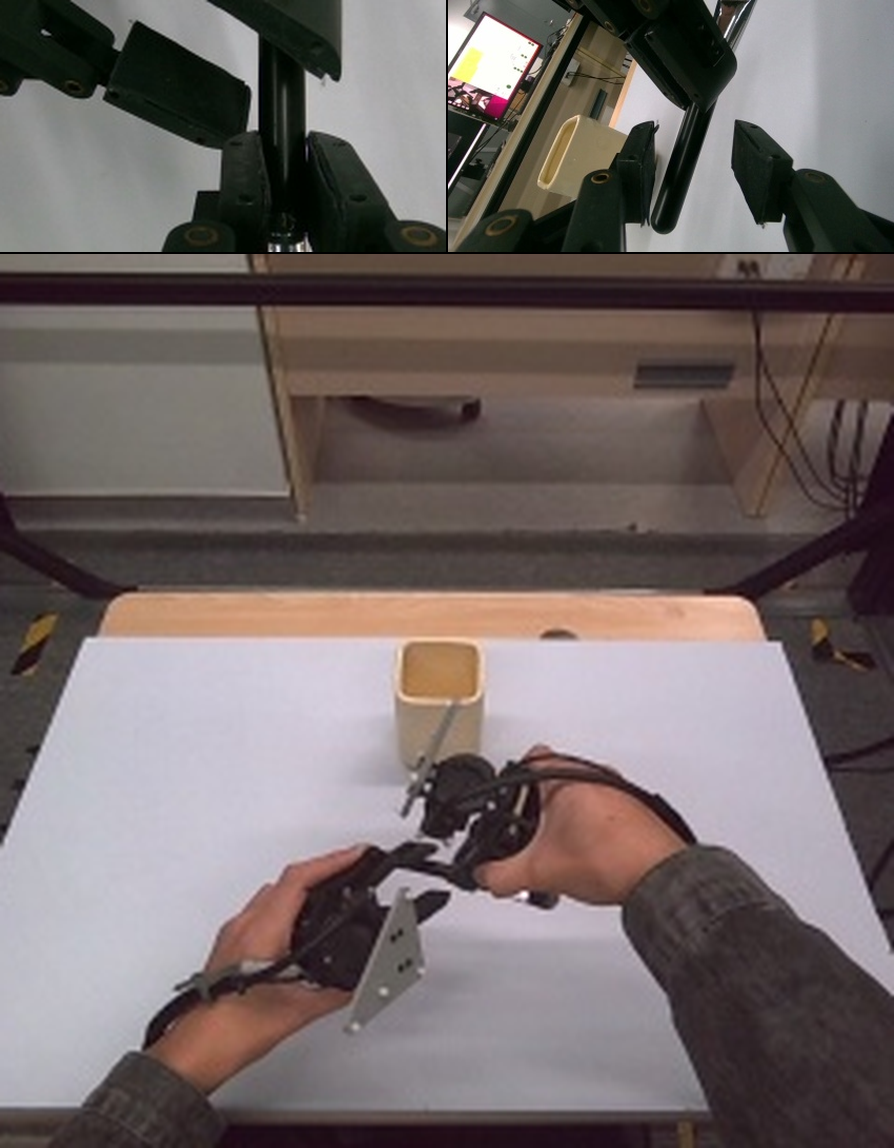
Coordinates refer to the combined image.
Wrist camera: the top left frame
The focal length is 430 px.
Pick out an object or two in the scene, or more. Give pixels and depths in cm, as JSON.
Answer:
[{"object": "utensil", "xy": [283, 103], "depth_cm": 8.6}]

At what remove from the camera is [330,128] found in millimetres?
205

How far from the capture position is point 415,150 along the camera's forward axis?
0.668ft

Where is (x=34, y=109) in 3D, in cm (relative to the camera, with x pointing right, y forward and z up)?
(-8.9, 20.8, 0.8)

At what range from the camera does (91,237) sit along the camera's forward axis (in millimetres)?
207

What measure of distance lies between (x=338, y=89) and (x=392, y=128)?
32mm

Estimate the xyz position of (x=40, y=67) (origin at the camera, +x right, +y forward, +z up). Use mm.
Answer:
(-45, 110, 14)

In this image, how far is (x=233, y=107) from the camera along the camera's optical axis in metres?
0.128

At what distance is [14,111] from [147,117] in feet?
0.387

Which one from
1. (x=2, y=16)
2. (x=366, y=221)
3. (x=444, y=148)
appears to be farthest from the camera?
(x=444, y=148)

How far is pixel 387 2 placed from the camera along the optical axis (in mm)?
204

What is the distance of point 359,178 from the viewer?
0.258 feet

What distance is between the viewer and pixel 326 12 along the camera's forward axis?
0.276 ft

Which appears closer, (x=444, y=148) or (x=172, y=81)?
(x=172, y=81)

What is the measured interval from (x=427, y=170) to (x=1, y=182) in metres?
0.205

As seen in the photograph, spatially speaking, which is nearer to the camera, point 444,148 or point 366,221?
point 366,221

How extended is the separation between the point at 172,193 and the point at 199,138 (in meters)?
0.085

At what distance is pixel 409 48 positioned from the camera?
0.204 metres
